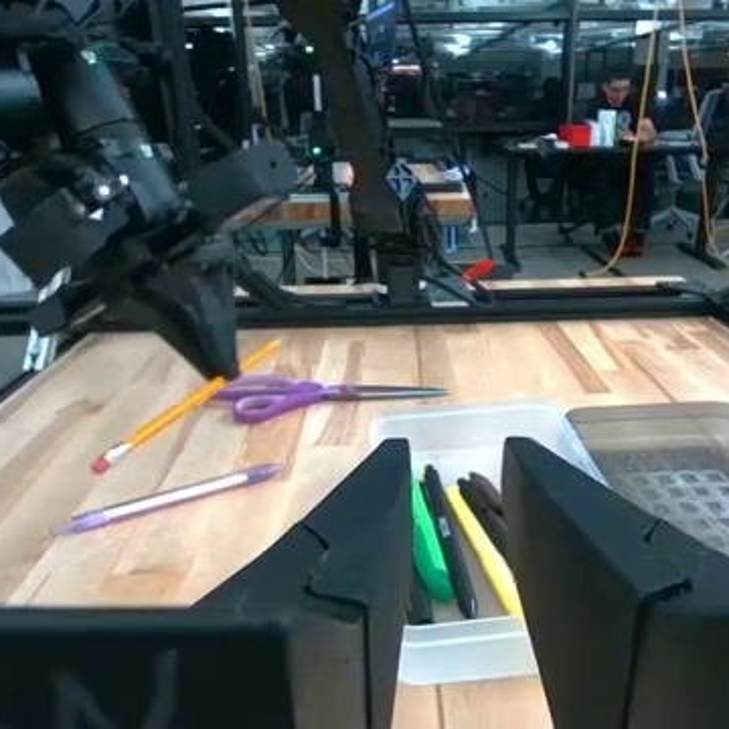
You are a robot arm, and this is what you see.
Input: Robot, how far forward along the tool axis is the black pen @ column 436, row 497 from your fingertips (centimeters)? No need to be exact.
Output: 26 cm.
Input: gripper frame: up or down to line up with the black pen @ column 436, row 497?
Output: Down.
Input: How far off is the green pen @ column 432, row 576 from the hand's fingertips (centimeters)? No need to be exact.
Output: 25 cm.
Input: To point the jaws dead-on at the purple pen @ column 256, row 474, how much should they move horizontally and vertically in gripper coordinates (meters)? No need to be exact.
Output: 0.12 m to the left, 0.18 m down.
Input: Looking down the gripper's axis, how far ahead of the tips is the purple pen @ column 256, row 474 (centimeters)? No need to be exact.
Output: 32 cm.
